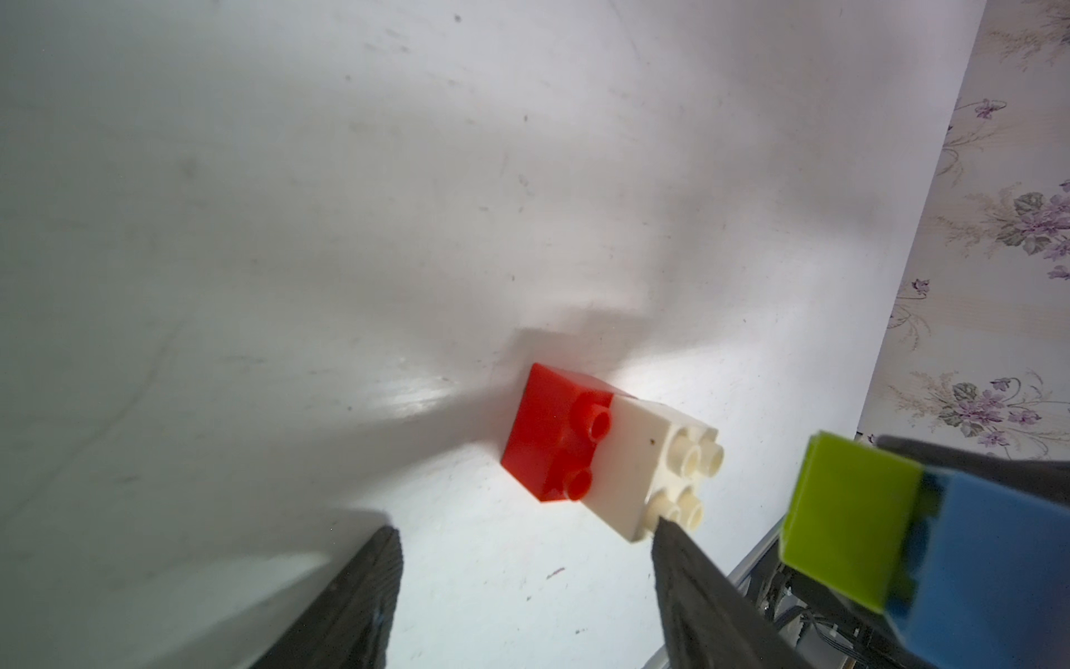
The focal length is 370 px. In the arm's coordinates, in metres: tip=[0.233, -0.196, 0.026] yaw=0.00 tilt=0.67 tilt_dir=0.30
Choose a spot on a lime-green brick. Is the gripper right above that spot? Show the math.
Lime-green brick: pixel (840, 522)
Going straight down, the gripper lands at: (488, 494)
Gap right in the image ≈ 0.053 m
Gap up in the image ≈ 0.011 m (as if seen from straight overhead; perspective puts the point's pixel below the landing spot)
Image right, in the arm's axes = (cos(yaw), sin(yaw)) = (cos(0.00), sin(0.00)) = (1.000, 0.000)
Image up, in the arm's axes = (-sin(yaw), cos(yaw)) = (0.000, 1.000)
Move = gap right · image right + gap up · image up = 0.053 · (1.000, 0.000) + 0.011 · (0.000, 1.000) = (0.053, 0.011) m
Target = tip + move = (0.233, -0.196) + (0.053, 0.011) = (0.286, -0.185) m
Distance to move = √(0.053² + 0.011²) = 0.054 m
Lined up (within 0.02 m)? 0.054 ≥ 0.02, so no
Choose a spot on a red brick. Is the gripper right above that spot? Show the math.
Red brick: pixel (550, 433)
Going straight down, the gripper lands at: (488, 494)
Gap right in the image ≈ 0.012 m
Gap up in the image ≈ 0.021 m
Image right, in the arm's axes = (cos(yaw), sin(yaw)) = (cos(0.00), sin(0.00)) = (1.000, 0.000)
Image up, in the arm's axes = (-sin(yaw), cos(yaw)) = (0.000, 1.000)
Move = gap right · image right + gap up · image up = 0.012 · (1.000, 0.000) + 0.021 · (0.000, 1.000) = (0.012, 0.021) m
Target = tip + move = (0.233, -0.196) + (0.012, 0.021) = (0.245, -0.175) m
Distance to move = √(0.012² + 0.021²) = 0.024 m
Lined up (within 0.02 m)? 0.024 ≥ 0.02, so no
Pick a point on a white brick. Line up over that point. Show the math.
White brick: pixel (653, 464)
Going straight down, the gripper lands at: (488, 494)
Gap right in the image ≈ 0.028 m
Gap up in the image ≈ 0.017 m
Image right, in the arm's axes = (cos(yaw), sin(yaw)) = (cos(0.00), sin(0.00)) = (1.000, 0.000)
Image up, in the arm's axes = (-sin(yaw), cos(yaw)) = (0.000, 1.000)
Move = gap right · image right + gap up · image up = 0.028 · (1.000, 0.000) + 0.017 · (0.000, 1.000) = (0.028, 0.017) m
Target = tip + move = (0.233, -0.196) + (0.028, 0.017) = (0.261, -0.179) m
Distance to move = √(0.028² + 0.017²) = 0.033 m
Already lined up (within 0.02 m)? 0.033 ≥ 0.02, so no
